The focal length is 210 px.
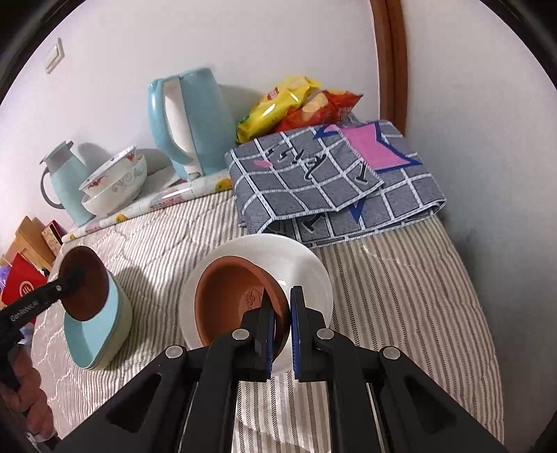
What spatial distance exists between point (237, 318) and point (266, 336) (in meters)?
0.054

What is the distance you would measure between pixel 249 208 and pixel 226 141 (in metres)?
0.196

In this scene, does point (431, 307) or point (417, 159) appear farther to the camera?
point (417, 159)

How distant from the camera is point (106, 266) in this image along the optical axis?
11.44 inches

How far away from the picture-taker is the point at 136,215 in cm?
35.3

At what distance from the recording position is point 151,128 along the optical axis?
0.241 metres

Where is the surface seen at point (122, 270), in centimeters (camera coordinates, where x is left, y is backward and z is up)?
(26.4, -27.6, -5.4)

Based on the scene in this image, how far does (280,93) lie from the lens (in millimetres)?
327

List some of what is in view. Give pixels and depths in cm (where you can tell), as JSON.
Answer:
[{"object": "white bowl", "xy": [299, 264], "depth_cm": 17.9}, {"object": "blue plates", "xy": [104, 334]}, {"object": "terracotta bowl", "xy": [236, 296], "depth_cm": 12.9}]

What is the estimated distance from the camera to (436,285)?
0.607 ft

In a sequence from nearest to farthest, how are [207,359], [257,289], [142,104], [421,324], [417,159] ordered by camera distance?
[207,359], [257,289], [421,324], [417,159], [142,104]

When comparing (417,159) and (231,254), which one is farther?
(417,159)

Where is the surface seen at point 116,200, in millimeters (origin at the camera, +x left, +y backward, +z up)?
(346, -342, 76)

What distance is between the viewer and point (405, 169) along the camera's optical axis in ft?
0.779

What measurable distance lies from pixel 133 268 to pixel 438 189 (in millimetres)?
443

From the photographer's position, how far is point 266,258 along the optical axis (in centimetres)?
19.4

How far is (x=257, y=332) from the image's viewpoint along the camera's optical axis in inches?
3.18

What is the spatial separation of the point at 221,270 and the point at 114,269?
301mm
